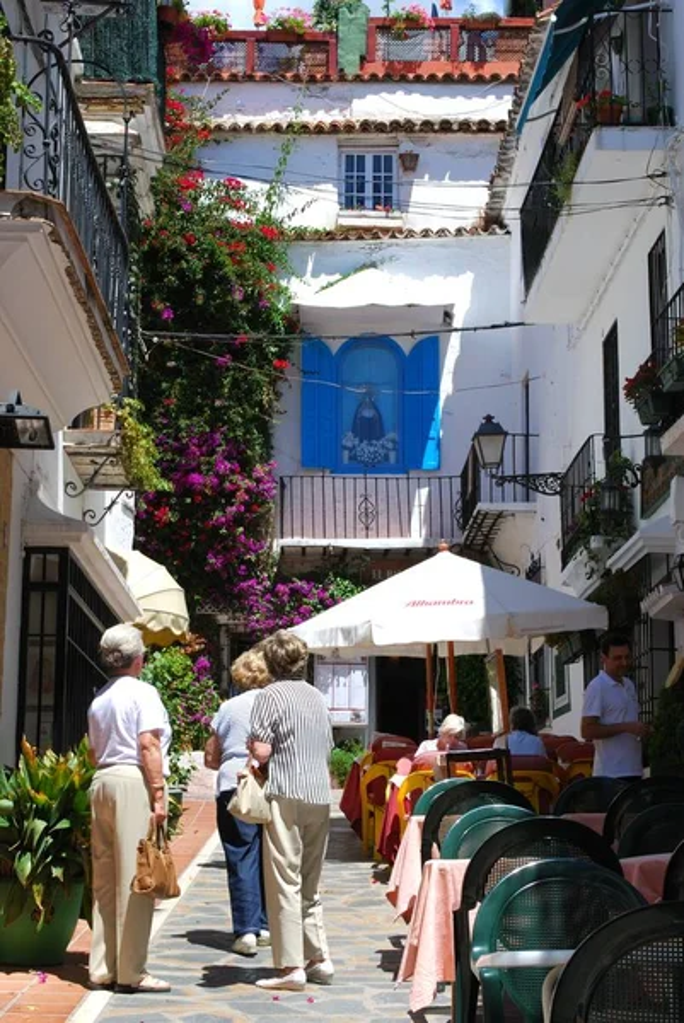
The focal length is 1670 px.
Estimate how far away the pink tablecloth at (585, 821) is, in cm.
840.6
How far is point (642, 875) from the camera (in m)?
6.402
